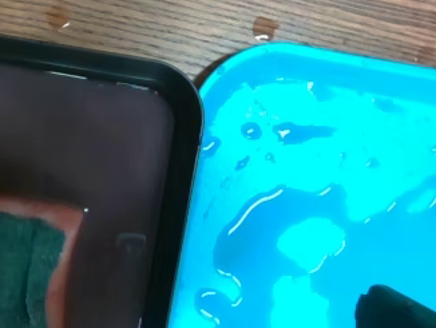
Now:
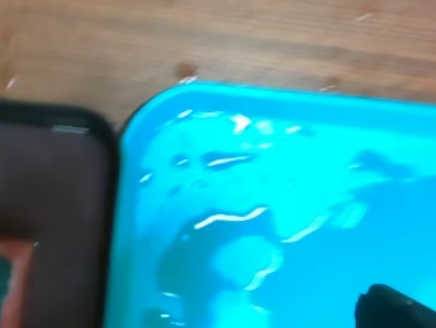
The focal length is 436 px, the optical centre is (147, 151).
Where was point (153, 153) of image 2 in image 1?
[221, 119]
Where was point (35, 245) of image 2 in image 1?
[85, 212]
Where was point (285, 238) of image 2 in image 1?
[355, 221]
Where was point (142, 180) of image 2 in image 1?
[206, 148]
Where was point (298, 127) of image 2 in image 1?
[385, 102]
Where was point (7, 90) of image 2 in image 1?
[59, 34]
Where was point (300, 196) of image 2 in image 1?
[377, 177]
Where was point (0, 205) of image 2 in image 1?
[47, 166]
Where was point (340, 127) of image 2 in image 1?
[429, 105]
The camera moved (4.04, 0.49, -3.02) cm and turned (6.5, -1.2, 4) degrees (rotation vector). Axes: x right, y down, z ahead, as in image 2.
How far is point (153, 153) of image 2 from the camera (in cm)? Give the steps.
Same point in image 1: (221, 119)
Lens distortion: small
With the camera's turn undone = (221, 119) rotated by (-6.5, 1.2, -4) degrees = (230, 163)
Parallax in x = 230 − 153 = 77 px
Pixels from centre = 230 − 147 = 83 px
Depth = (focal length × move right − pixels from centre × move ahead) / parallax = (436 × 4.04 − 83 × (-3.02)) / 77 = (1761.44 − (-250.66)) / 77 = 2012.1 / 77 = 26.1 cm
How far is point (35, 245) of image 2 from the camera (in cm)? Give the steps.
Same point in image 1: (85, 212)
Lens distortion: small
With the camera's turn undone = (85, 212) rotated by (-6.5, 1.2, -4) degrees = (99, 267)
Parallax in x = 99 − 35 = 64 px
Pixels from centre = 99 − 147 = -48 px
Depth = (focal length × move right − pixels from centre × move ahead) / parallax = (436 × 4.04 − (-48) × (-3.02)) / 64 = (1761.44 − 144.96) / 64 = 1616.48 / 64 = 25.3 cm
